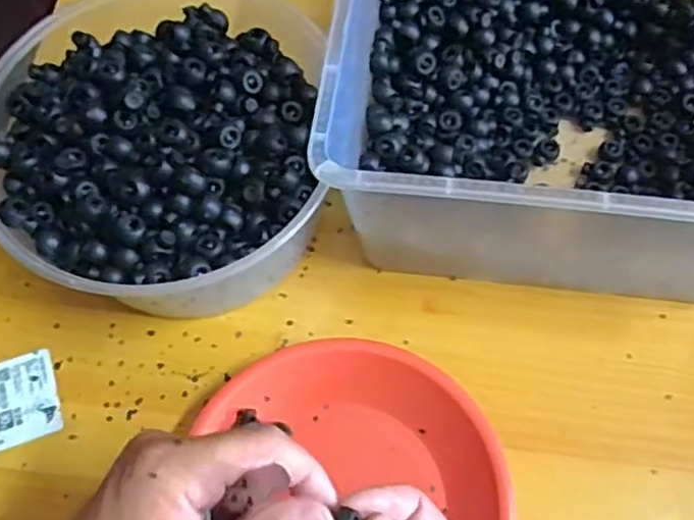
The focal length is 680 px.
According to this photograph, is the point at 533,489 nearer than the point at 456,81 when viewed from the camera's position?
Yes

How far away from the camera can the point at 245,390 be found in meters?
0.422

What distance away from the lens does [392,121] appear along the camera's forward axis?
0.447 metres

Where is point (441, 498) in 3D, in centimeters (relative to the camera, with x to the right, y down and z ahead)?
(5.8, 14.7, 40.6)

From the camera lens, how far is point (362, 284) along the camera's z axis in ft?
1.571

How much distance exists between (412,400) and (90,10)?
0.332 m

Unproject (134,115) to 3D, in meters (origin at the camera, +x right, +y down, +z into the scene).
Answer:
(-0.130, -0.086, 0.424)

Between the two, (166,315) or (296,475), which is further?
(166,315)

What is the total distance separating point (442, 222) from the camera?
0.428 metres

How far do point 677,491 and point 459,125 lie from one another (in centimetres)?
28.0

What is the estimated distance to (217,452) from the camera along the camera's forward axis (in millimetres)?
272

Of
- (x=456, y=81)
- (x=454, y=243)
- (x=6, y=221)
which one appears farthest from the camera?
(x=456, y=81)

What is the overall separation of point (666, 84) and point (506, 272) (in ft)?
0.658

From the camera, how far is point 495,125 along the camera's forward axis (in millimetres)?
494

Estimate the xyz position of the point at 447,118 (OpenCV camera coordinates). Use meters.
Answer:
(0.071, -0.098, 0.487)

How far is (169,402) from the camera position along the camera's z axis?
1.452 ft

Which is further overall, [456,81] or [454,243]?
[456,81]

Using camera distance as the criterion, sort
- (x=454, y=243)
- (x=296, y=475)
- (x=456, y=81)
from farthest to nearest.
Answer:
(x=456, y=81)
(x=454, y=243)
(x=296, y=475)

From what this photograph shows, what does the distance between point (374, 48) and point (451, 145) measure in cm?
8.3

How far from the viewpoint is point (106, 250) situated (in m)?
0.395

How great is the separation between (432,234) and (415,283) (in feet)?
0.188

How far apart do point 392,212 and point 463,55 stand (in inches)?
5.83

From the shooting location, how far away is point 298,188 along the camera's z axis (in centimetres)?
42.2
